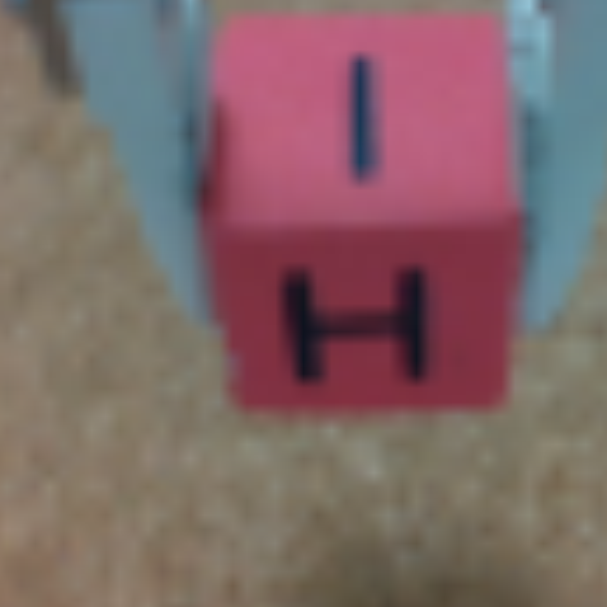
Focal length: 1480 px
[request] What's the 3D distance the spot at pixel (501, 472) to the spot at pixel (444, 444)? Measure in centimeters. Number only.
[reply] 1.1
[request] Is it the spot at pixel (458, 402) or the spot at pixel (444, 444) that's farther from the camera?
[reply] spot at pixel (444, 444)
[request] what depth is the spot at pixel (501, 472) at
Measure in centimeters. Number only.
[reply] 25.7
[request] Need to know how much deeper the spot at pixel (91, 430) is than the spot at pixel (402, 162). Measure in centimeters. Number only.
[reply] 9.3
[request] Give the depth of the spot at pixel (585, 571) relative to the camera. Measure in centimeters. Number only.
[reply] 24.4
[request] camera to the spot at pixel (247, 515) distance pls
Measure in centimeters. Number only.
[reply] 25.0
[request] Straight-line distance, the spot at pixel (247, 515) to the spot at pixel (458, 402)? Measure in centimeters. Number only.
[reply] 6.4
[request] Now find how far the spot at pixel (91, 430) is from the spot at pixel (585, 571). Measure in centimeters. Number only.
[reply] 8.7
